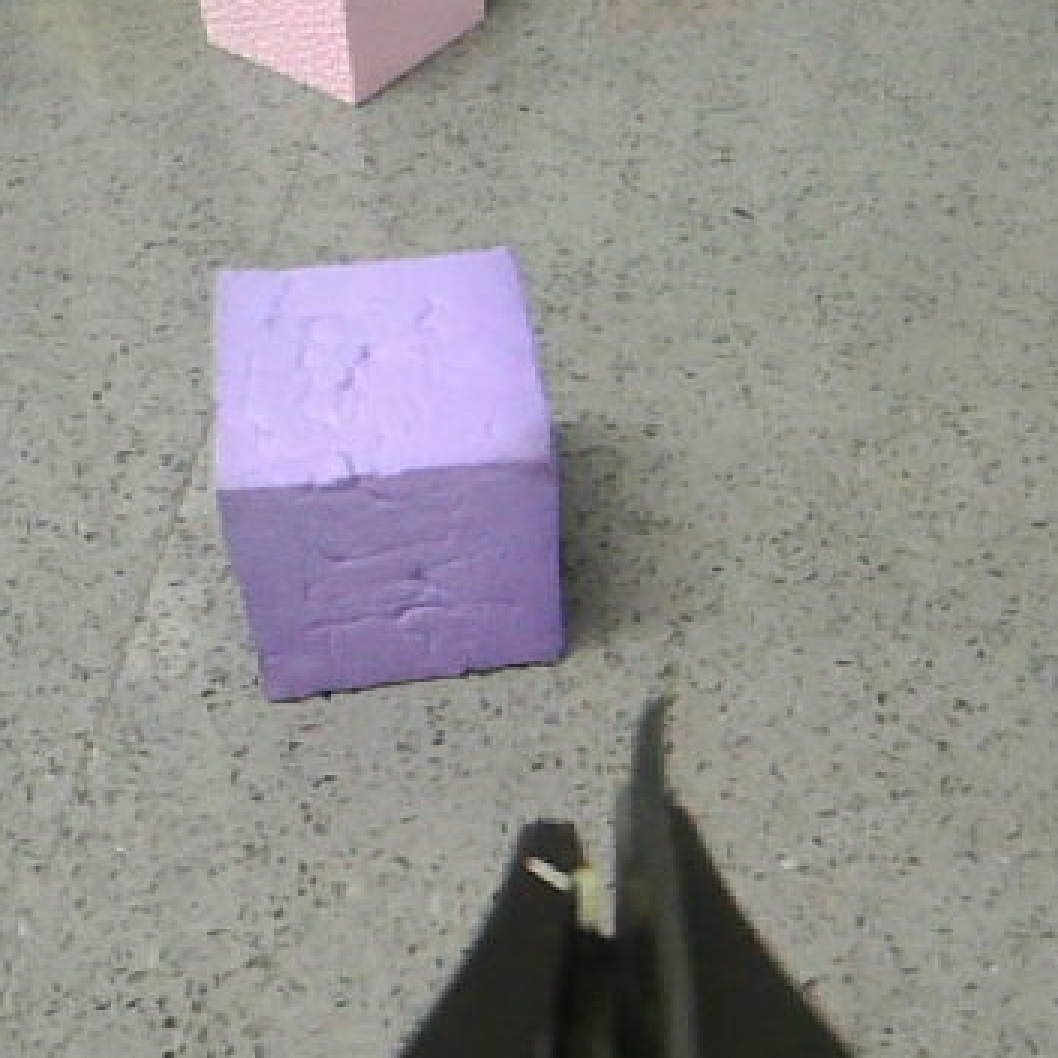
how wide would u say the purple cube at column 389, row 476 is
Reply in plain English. 5.7 centimeters or so.
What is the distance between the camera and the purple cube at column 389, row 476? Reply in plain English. About 25.2 centimeters.
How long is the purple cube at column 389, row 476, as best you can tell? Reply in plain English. Somewhere around 8.0 centimeters.
